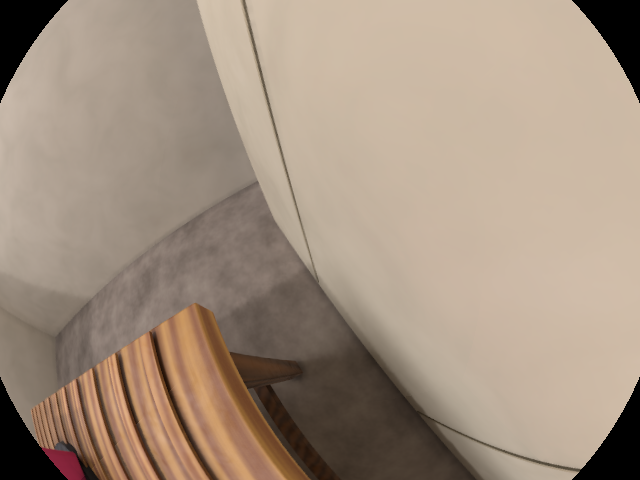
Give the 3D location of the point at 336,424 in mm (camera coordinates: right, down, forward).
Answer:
(73, 818, 674)

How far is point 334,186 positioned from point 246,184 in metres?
1.463

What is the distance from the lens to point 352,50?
118 millimetres

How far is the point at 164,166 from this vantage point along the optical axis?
1.062 m

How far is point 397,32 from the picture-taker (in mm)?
79

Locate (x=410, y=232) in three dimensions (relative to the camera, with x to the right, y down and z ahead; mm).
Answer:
(91, -8, 198)

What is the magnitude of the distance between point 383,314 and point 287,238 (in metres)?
0.909

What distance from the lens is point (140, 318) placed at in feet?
3.351

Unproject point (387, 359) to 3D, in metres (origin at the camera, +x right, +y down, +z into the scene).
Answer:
(0.227, 0.401, 0.601)

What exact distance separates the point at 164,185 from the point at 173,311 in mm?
851

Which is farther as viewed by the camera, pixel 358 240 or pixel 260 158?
pixel 260 158

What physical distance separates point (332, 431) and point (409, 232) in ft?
3.188

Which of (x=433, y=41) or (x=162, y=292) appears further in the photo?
(x=162, y=292)

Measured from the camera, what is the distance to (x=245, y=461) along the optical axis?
15.2 cm

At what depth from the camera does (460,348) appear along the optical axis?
0.199 meters

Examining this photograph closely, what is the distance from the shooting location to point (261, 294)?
1.074m

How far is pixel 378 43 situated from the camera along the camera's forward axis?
3.80 inches

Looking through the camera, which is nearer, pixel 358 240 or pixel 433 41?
pixel 433 41

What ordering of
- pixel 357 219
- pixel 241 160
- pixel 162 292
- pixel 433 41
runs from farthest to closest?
pixel 241 160 > pixel 162 292 > pixel 357 219 > pixel 433 41

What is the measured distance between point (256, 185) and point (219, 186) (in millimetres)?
298

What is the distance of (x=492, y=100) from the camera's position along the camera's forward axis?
6.4 centimetres

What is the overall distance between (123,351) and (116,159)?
4.153 feet

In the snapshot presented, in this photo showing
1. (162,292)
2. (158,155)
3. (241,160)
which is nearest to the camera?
(158,155)
